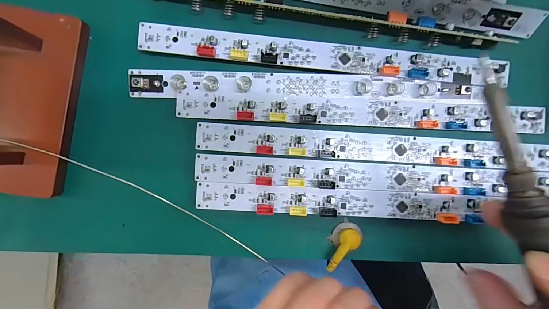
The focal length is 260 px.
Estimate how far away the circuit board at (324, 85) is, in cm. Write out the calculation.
Endpoints: (128, 83), (479, 89)
Real size ≈ 27.6 cm
Size in the image = sqrt((479 - 128)^2 + (89 - 83)^2) = 351 px
Depth = focal length * real size / size in the image = 260 * 27.6 / 351 = 20.4 cm
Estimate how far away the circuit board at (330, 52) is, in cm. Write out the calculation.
Endpoints: (138, 35), (477, 73)
Real size ≈ 26.7 cm
Size in the image = sqrt((477 - 138)^2 + (73 - 35)^2) = 341 px
Depth = focal length * real size / size in the image = 260 * 26.7 / 341 = 20.4 cm
